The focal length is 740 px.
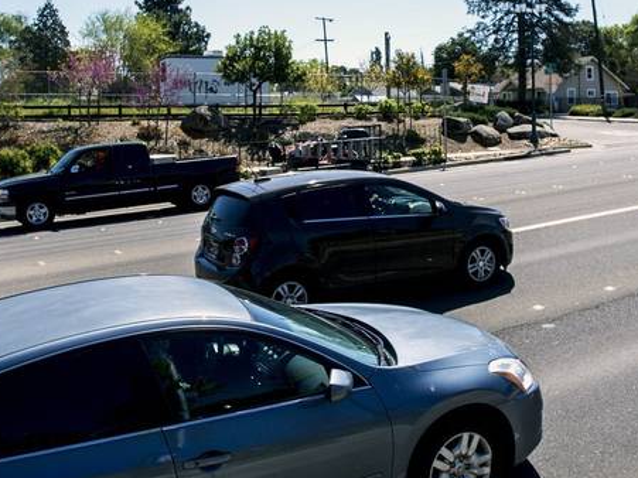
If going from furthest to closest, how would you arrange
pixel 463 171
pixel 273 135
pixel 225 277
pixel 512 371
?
pixel 273 135, pixel 463 171, pixel 225 277, pixel 512 371

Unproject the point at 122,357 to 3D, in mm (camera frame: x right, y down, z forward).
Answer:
(-925, 538, 3772)

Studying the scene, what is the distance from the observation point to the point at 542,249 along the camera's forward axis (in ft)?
36.3

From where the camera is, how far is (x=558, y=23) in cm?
5323

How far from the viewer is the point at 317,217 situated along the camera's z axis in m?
8.29

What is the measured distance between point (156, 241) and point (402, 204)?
674 cm

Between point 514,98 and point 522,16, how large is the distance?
21.4 metres

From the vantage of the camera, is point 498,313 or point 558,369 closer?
point 558,369

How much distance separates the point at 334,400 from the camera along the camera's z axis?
406 cm

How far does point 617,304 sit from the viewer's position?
819 centimetres

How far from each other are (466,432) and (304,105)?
1440 inches

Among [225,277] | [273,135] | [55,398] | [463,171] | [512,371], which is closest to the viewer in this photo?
[55,398]

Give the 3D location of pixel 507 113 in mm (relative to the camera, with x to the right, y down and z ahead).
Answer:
(10963, -7280, 41623)

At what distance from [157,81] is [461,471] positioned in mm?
38989

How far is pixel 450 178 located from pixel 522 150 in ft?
39.1

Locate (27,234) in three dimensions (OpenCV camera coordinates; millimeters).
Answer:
(-6156, -211, 16547)

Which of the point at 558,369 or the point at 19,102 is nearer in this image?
the point at 558,369

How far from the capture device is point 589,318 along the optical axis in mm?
7770

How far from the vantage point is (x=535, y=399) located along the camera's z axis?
15.3 ft

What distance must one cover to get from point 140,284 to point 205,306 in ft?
1.66

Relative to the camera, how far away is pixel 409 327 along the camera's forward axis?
5.16 meters

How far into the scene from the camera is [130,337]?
3.81 m

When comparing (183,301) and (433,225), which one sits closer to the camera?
(183,301)
